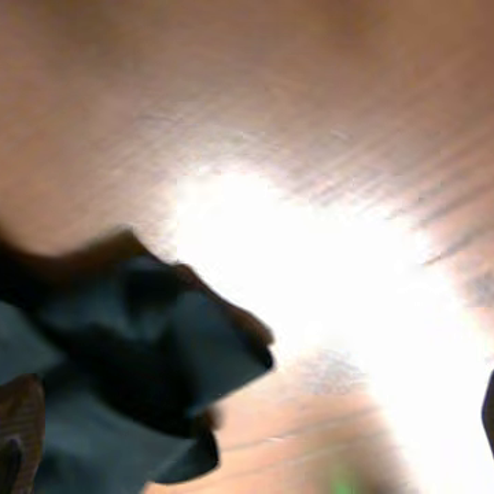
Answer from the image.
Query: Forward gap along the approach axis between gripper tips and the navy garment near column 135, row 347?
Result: Approximately 8.2 cm
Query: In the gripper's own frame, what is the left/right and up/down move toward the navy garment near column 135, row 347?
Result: Left 5.4 cm, then down 4.7 cm
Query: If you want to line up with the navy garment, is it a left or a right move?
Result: Left
